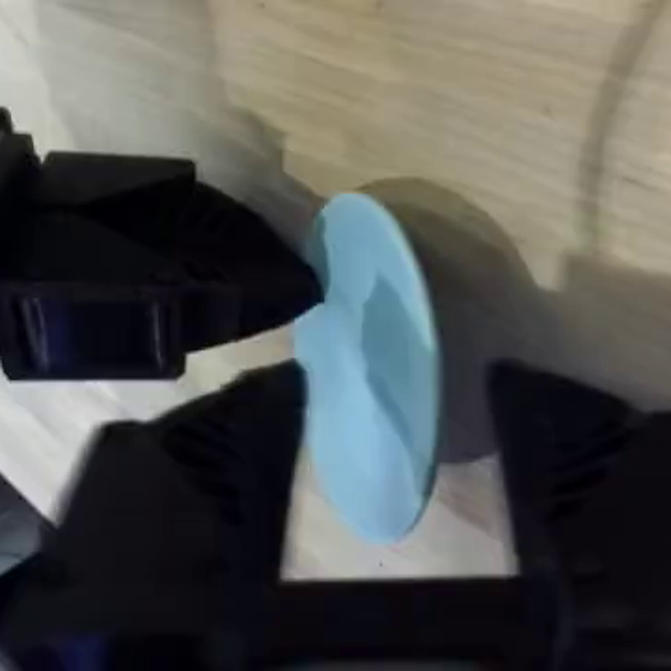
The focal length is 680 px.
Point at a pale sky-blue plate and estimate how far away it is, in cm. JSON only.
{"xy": [366, 336], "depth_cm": 22.7}
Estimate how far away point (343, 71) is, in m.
0.220
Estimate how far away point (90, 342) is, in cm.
20.1
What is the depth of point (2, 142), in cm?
22.0
